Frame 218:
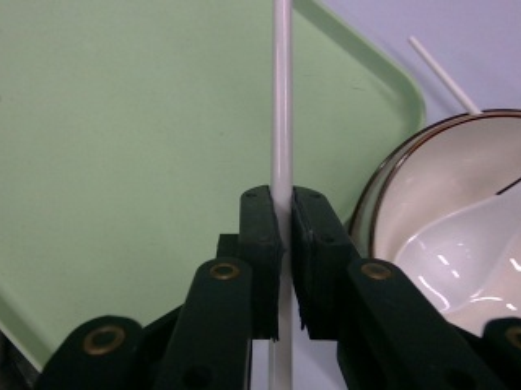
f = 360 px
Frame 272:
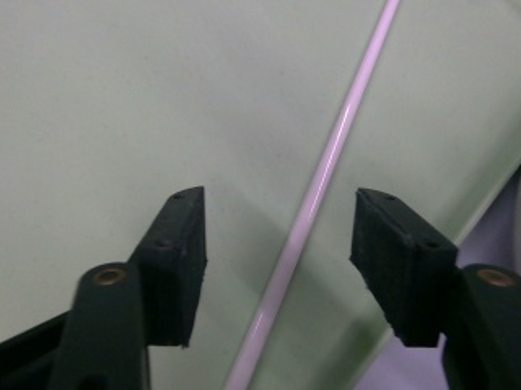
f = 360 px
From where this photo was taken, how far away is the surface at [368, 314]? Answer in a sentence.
The estimated depth of the surface at [368, 314] from the camera is 0.124 m.
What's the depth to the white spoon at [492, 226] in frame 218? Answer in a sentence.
Measured from the camera, the white spoon at [492, 226] in frame 218 is 0.167 m away.
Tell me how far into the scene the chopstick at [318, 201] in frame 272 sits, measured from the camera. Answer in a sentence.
In camera coordinates, the chopstick at [318, 201] in frame 272 has a depth of 0.132 m.
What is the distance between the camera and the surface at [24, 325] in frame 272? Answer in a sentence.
The surface at [24, 325] in frame 272 appears at a camera distance of 0.122 m.
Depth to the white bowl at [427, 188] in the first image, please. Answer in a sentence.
Measured from the camera, the white bowl at [427, 188] in the first image is 0.170 m away.
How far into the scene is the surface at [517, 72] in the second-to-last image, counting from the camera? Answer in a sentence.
The depth of the surface at [517, 72] in the second-to-last image is 0.229 m.
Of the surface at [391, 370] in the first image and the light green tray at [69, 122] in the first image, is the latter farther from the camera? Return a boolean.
True
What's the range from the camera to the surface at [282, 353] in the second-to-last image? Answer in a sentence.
In camera coordinates, the surface at [282, 353] in the second-to-last image has a depth of 0.082 m.
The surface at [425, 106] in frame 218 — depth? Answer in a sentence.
In camera coordinates, the surface at [425, 106] in frame 218 has a depth of 0.215 m.
